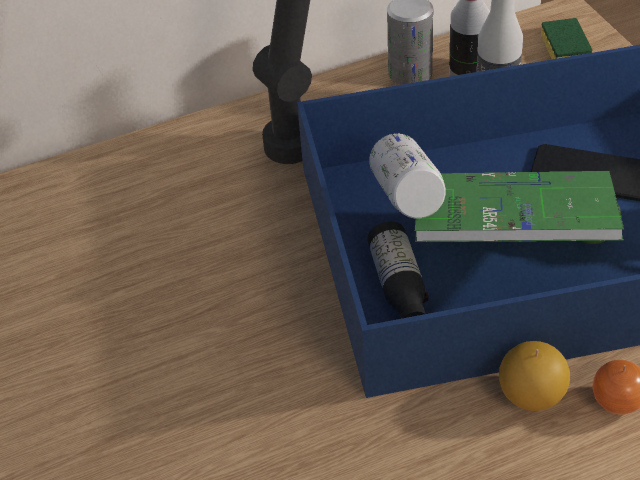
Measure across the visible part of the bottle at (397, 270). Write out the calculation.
Real size ≈ 4.7 cm
Endpoints: (379, 276), (416, 264)
Size in pixels = √((416 - 379)² + (276 - 264)²) = 39 px
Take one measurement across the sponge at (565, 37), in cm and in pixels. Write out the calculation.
Real size ≈ 6.1 cm
Endpoints: (544, 41), (584, 34)
Size in pixels = √((584 - 544)² + (41 - 34)²) = 41 px
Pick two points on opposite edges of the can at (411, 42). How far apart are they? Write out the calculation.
Real size ≈ 6.3 cm
Endpoints: (388, 42), (432, 42)
Size in pixels = 432 - 388 = 44 px
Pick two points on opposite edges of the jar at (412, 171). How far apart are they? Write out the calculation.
Real size ≈ 6.3 cm
Endpoints: (384, 191), (429, 161)
Size in pixels = √((429 - 384)² + (191 - 161)²) = 54 px
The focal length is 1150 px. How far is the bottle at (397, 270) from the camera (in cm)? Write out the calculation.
Distance from the camera = focal length · real size / size in pixels = 1150 · 4.7 / 39 = 138.6 cm
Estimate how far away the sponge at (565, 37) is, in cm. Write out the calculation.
Distance from the camera = focal length · real size / size in pixels = 1150 · 6.1 / 41 = 171.1 cm
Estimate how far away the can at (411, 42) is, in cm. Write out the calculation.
Distance from the camera = focal length · real size / size in pixels = 1150 · 6.3 / 44 = 164.7 cm
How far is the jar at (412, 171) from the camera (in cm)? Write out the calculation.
Distance from the camera = focal length · real size / size in pixels = 1150 · 6.3 / 54 = 134.2 cm
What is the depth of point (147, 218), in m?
1.549
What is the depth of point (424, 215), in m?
1.351
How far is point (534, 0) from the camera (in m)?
1.991
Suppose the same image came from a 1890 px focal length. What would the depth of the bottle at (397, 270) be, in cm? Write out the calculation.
Distance from the camera = focal length · real size / size in pixels = 1890 · 4.7 / 39 = 227.8 cm
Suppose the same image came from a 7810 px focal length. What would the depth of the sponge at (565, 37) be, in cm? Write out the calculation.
Distance from the camera = focal length · real size / size in pixels = 7810 · 6.1 / 41 = 1162.0 cm
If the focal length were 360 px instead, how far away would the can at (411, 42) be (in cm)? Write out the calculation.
Distance from the camera = focal length · real size / size in pixels = 360 · 6.3 / 44 = 51.5 cm
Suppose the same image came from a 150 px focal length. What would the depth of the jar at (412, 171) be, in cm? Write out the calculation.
Distance from the camera = focal length · real size / size in pixels = 150 · 6.3 / 54 = 17.5 cm
